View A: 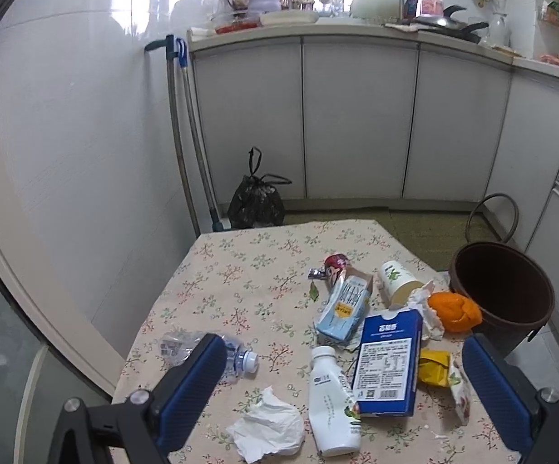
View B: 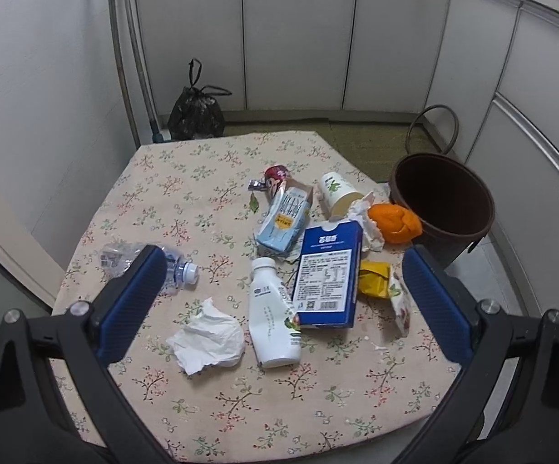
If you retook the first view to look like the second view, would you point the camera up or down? down
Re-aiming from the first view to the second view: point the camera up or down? down
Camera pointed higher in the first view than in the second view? yes
